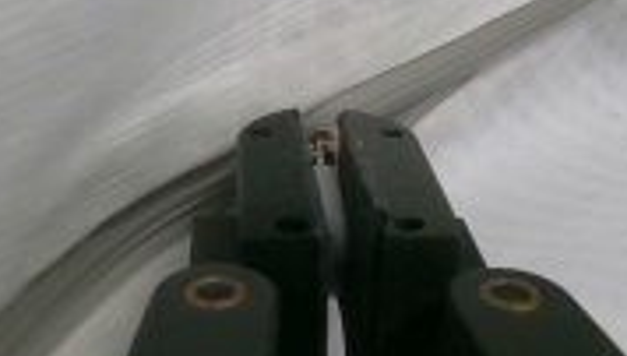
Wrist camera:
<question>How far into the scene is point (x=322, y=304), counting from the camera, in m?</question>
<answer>0.085 m</answer>
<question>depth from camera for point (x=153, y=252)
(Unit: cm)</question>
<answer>10.0 cm</answer>
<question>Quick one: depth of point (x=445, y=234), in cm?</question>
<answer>8.1 cm</answer>
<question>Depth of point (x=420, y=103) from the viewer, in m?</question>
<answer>0.132 m</answer>
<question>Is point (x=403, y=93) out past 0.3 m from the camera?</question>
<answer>no</answer>
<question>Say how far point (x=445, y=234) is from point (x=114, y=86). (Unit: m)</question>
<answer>0.051 m</answer>
